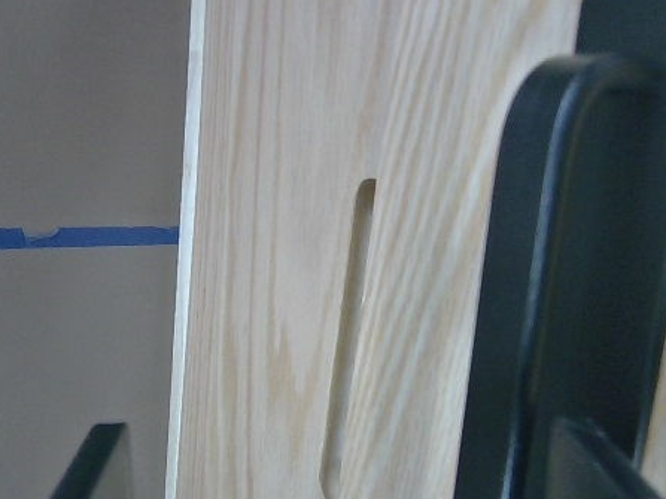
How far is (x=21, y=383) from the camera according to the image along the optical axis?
13.07 inches

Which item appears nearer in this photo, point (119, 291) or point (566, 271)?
point (566, 271)

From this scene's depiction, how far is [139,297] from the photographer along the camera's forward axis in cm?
35.9

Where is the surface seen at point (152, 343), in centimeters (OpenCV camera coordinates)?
(-9.7, 5.1, 36.9)

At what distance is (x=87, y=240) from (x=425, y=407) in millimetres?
203

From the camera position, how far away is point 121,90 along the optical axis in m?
0.327

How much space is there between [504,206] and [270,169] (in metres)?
0.160

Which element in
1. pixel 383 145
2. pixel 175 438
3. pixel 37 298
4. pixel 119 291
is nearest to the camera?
pixel 383 145

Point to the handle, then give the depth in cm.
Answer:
[516, 361], 13.5 cm

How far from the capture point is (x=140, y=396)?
37.3cm

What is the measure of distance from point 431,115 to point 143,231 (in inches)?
7.78

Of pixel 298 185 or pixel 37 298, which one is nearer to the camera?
pixel 298 185

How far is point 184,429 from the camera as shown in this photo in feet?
1.213

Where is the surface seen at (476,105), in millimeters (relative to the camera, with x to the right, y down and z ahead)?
(37, -37, 185)

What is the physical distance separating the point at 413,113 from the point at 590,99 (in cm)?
8.2

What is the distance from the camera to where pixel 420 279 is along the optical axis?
0.203 meters

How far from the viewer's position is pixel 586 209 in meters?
0.135

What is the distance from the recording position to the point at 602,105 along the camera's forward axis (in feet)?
0.431
